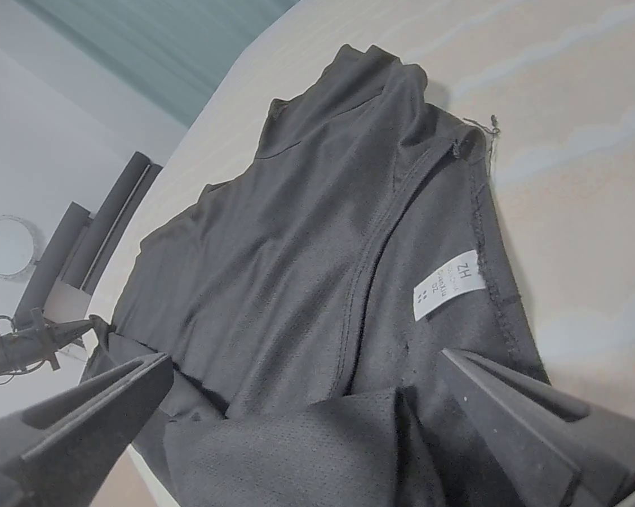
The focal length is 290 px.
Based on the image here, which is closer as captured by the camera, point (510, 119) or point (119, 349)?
point (510, 119)

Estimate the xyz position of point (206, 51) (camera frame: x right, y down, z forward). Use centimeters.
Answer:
(-71.6, -129.9, 153.0)

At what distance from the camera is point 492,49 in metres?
0.15

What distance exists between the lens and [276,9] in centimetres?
120.5

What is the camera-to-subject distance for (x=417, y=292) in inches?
4.78

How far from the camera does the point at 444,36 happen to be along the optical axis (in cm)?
19.1

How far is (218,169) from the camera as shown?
418mm

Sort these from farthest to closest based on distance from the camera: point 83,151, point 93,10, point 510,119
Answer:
point 83,151, point 93,10, point 510,119

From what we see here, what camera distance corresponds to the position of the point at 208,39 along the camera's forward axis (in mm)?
1440

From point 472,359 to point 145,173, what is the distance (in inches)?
99.64

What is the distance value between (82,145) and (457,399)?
262.5 cm

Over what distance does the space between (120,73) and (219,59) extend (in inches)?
40.48

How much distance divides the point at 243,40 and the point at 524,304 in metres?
1.91

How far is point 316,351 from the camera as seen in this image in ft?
0.48

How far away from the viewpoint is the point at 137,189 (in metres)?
2.02

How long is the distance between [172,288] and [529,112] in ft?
1.17

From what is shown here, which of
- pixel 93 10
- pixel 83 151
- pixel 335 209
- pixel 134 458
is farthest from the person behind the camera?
pixel 83 151

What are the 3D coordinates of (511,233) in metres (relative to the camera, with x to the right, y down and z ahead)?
(0.082, -0.006, 0.110)

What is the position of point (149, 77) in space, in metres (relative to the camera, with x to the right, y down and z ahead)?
(-1.327, -1.355, 1.809)

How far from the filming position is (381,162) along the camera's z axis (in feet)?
0.54

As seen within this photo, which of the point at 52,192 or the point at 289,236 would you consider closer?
the point at 289,236

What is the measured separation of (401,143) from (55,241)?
2418mm

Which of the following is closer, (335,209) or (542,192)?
(542,192)
